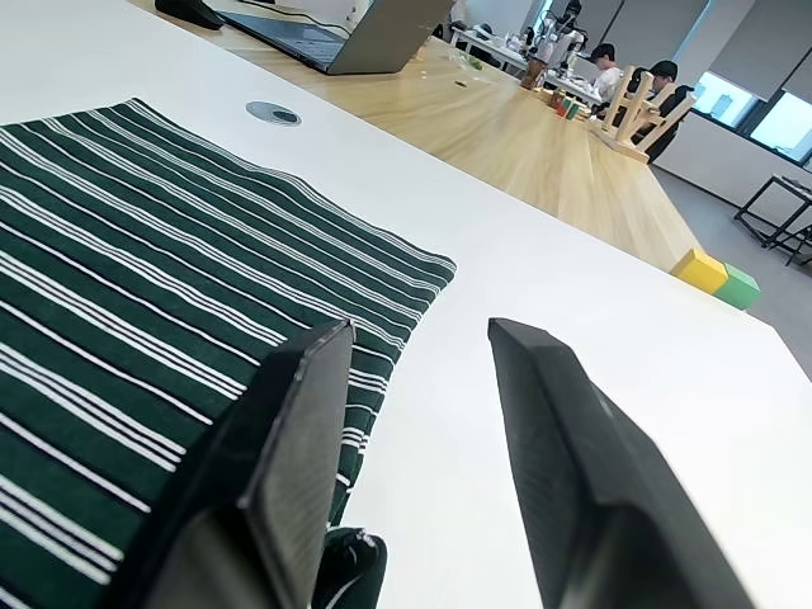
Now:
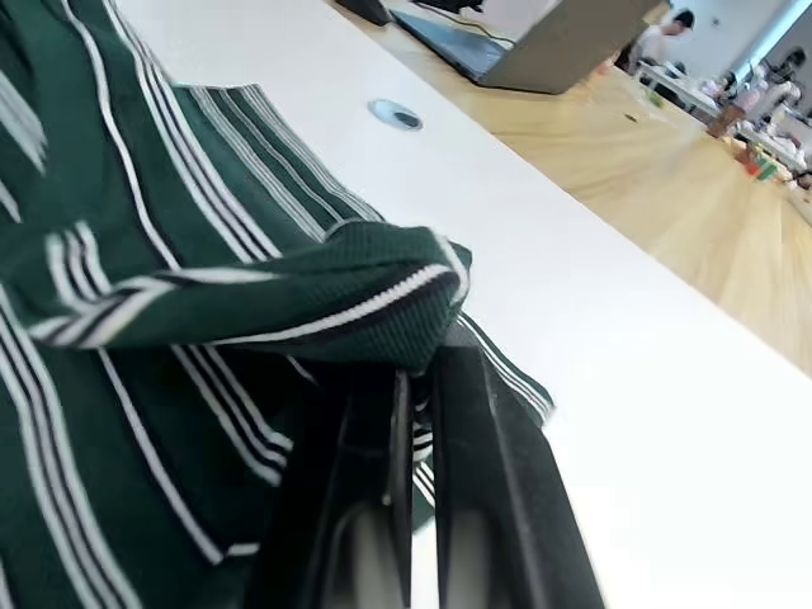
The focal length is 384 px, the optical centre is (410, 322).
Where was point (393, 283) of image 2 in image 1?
moved
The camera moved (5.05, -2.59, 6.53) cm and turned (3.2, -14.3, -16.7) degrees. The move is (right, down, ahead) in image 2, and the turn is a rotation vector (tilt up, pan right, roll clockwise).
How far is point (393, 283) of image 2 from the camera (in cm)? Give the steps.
Match in image 1: it moved, so can't triangulate
Depth by eye ≈ 6.5 cm
